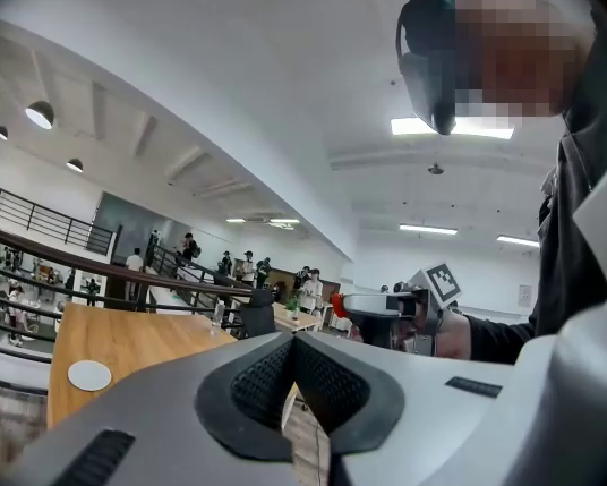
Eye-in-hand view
What's the range from the camera to pixel <412, 330>?
Answer:
22.6 cm
What depth would a depth sensor at the camera report for pixel <410, 310>?
Answer:
23.0 cm
How long would a straight line from pixel <392, 312> to pixel <394, 316> be?
Answer:
0.8 cm
For this image, determine the depth of pixel <403, 323>.
Answer:
23.1 cm
Say which is nearer to the lens: pixel <187, 377> or pixel <392, 312>.
Answer:
pixel <187, 377>
Any idea how far pixel <403, 323> is from pixel <396, 303>?
Answer:
4.1 cm
